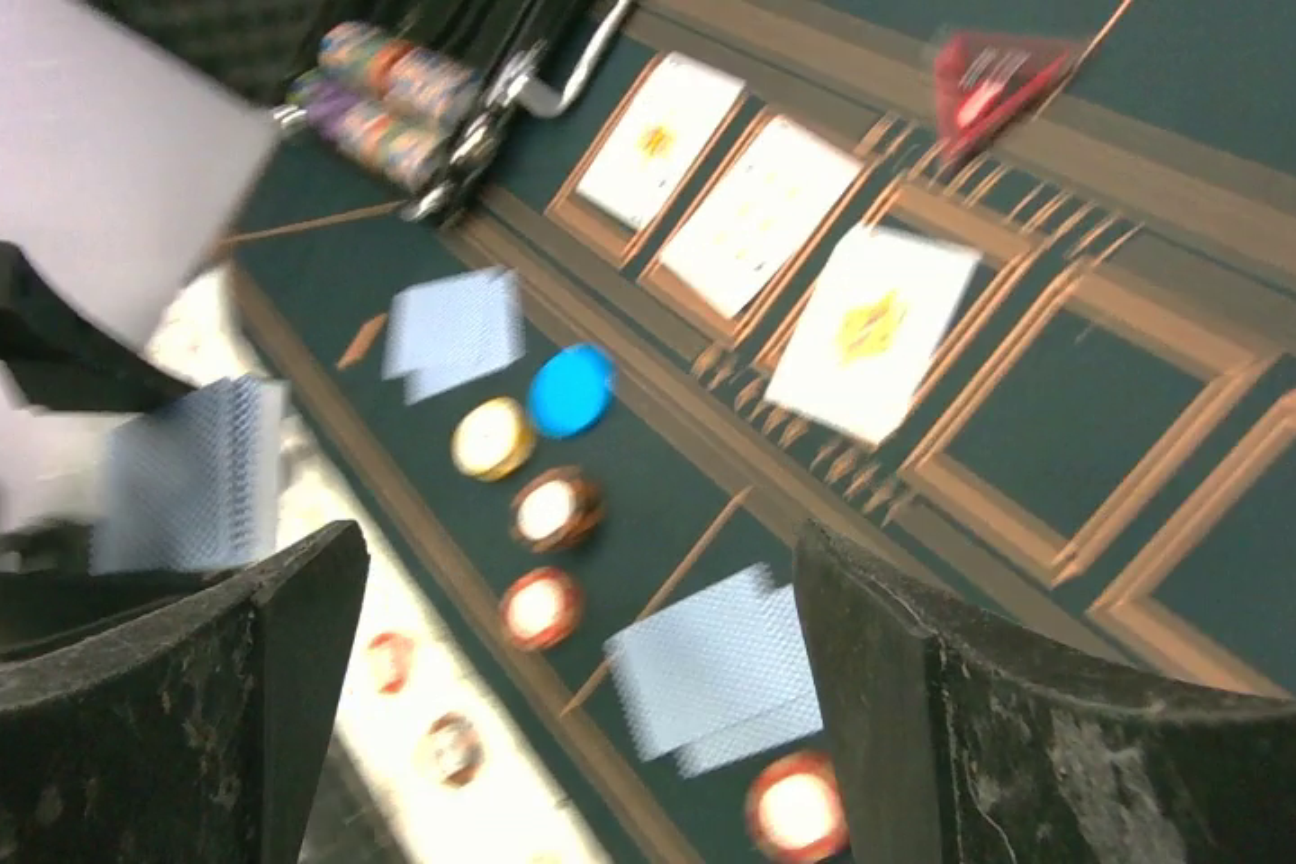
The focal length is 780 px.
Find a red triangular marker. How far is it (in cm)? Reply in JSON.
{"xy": [999, 71], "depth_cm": 36.0}
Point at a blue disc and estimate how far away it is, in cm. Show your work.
Location: (569, 387)
Opposite edges: (571, 346), (571, 436)
Size in pixels = 436 - 346 = 90 px
Physical size ~ 5.3 cm
Distance from the camera = focal length * physical size / size in pixels = 780 * 5.3 / 90 = 45.9 cm
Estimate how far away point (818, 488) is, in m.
0.367
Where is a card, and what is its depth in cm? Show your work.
Location: (893, 279)
Opposite edges: (827, 423), (914, 235)
Size in pixels = sqrt((914 - 827)**2 + (423 - 235)**2) = 207 px
Physical size ~ 9.8 cm
Distance from the camera = focal length * physical size / size in pixels = 780 * 9.8 / 207 = 36.9 cm
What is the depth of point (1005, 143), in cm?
35.5
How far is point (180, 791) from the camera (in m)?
0.085
